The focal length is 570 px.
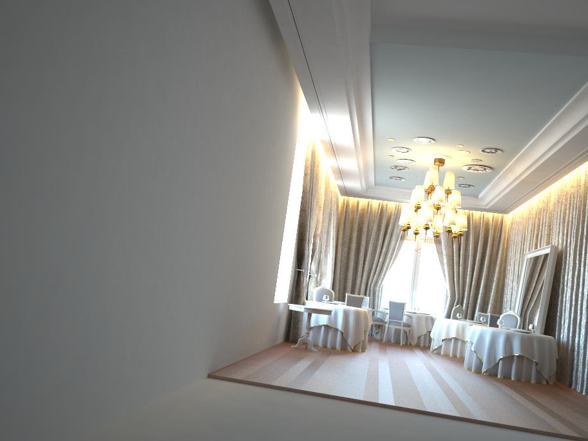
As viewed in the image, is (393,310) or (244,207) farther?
(393,310)

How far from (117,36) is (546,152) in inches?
353

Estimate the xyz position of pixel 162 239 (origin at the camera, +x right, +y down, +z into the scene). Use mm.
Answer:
(-1047, 149, 4547)

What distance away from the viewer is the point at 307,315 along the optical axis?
37.5 feet

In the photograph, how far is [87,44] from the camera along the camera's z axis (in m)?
3.15

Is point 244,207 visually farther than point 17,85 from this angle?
Yes

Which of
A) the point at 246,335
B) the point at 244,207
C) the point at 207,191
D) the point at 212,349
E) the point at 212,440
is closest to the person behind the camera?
the point at 212,440

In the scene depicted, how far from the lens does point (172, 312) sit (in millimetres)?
4959

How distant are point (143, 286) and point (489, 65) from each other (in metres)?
5.58

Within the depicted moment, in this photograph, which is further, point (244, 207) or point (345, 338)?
point (345, 338)

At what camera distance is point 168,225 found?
15.2 feet

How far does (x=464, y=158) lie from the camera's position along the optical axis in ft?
40.3

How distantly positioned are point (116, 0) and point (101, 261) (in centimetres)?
159

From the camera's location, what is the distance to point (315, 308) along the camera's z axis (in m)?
10.1

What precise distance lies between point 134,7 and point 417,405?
4.78m

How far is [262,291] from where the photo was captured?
8.66 metres

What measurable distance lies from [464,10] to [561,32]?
1267 mm

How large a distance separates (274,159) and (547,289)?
6473mm

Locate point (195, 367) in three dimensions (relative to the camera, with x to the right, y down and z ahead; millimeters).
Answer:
(-1001, 1498, 5809)

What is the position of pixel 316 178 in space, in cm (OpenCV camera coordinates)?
(48, -89, 1211)

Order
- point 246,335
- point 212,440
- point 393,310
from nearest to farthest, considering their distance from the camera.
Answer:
1. point 212,440
2. point 246,335
3. point 393,310

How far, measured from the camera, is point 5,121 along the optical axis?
101 inches

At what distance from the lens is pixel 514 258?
51.6ft
